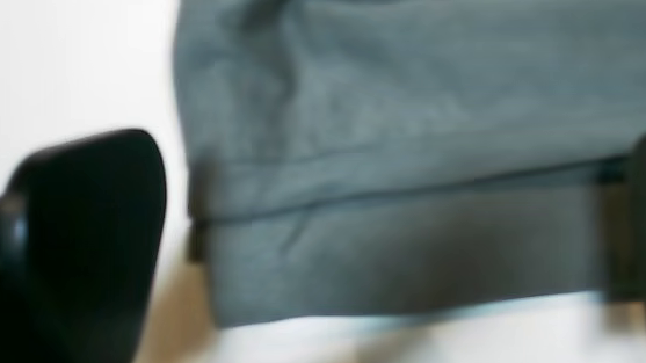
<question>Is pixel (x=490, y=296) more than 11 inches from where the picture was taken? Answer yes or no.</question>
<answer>no</answer>
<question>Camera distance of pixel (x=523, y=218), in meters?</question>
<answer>approximately 0.161 meters</answer>
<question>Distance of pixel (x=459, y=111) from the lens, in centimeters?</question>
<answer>approximately 16.4 centimeters</answer>
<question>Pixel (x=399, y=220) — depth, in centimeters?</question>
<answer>approximately 16.7 centimeters</answer>
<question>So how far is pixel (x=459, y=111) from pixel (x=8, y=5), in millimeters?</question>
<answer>approximately 142 millimeters</answer>
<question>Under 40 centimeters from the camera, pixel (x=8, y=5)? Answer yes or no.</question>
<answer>yes</answer>
